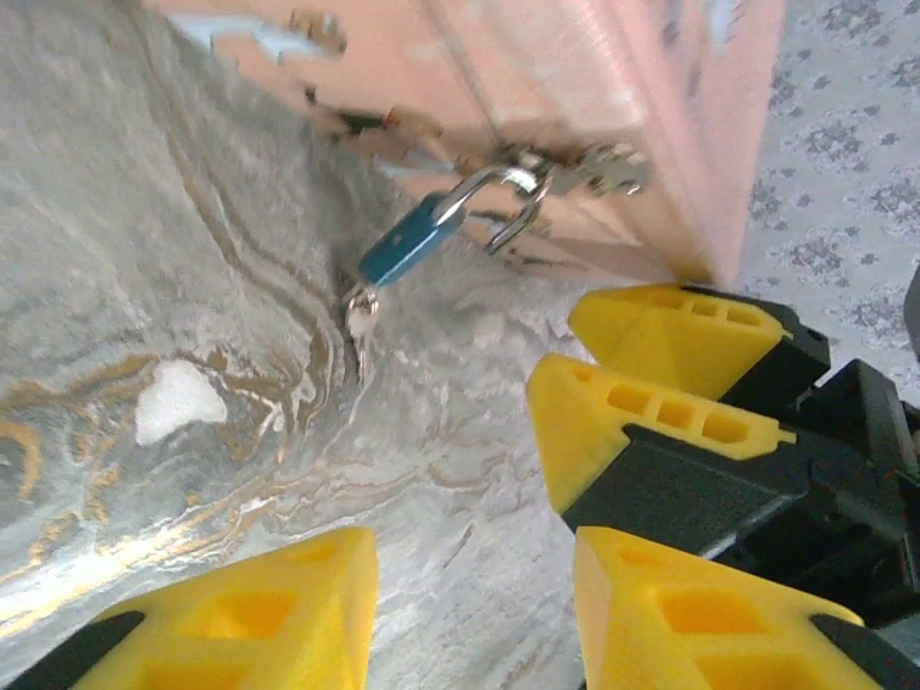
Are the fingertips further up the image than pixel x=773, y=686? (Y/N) Y
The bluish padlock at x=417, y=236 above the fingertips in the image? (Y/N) Y
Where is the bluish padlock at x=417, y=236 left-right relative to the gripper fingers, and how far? 0.015 meters to the left
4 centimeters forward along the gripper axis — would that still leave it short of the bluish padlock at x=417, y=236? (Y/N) Y
